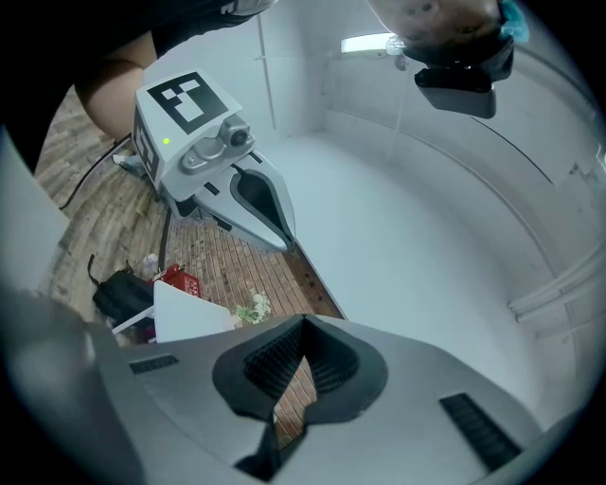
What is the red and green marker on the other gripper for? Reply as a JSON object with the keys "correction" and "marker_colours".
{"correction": "The square marker on the other gripper is not red and green, and the photo alone doesn't say what it is for.", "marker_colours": ["black", "white"]}
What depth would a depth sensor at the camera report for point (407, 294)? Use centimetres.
76.5 cm.
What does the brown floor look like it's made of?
The brown floor looks like it's made of wooden planks.
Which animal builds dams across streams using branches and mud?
The beaver
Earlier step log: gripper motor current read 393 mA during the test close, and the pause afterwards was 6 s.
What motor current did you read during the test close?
The motor current during the test close was 393 mA.
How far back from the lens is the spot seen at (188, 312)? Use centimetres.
51.7 cm.
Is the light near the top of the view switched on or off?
The light near the top is switched on.
